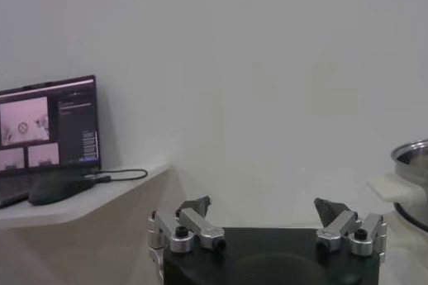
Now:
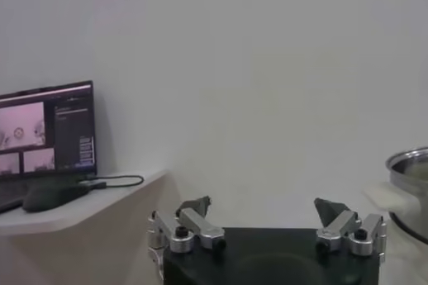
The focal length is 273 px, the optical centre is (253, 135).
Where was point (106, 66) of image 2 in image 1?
[108, 60]
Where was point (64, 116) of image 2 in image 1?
[67, 110]
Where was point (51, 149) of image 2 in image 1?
[55, 144]
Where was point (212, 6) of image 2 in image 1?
out of view
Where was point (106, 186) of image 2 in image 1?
[110, 179]
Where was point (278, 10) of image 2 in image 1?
[280, 2]
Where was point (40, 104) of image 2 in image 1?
[44, 99]
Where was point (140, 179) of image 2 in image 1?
[144, 173]
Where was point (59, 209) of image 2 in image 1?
[64, 202]
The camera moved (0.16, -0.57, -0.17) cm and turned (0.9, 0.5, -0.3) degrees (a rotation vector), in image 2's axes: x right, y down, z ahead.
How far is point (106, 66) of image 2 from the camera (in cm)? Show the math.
Match in image 1: (108, 60)
Lens distortion: small
Without the rotation = (108, 60) rotated by (-0.9, -0.5, 0.3) degrees = (106, 63)
Shift in y = 63 - 66 = -3 px, too small to triangulate
Depth by eye ~ 73.5 cm
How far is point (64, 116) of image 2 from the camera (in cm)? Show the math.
Match in image 1: (67, 110)
Lens distortion: small
Without the rotation = (67, 110) rotated by (-0.9, -0.5, 0.3) degrees = (64, 113)
Shift in y = 113 - 116 = -3 px, too small to triangulate
Depth by eye ~ 72.1 cm
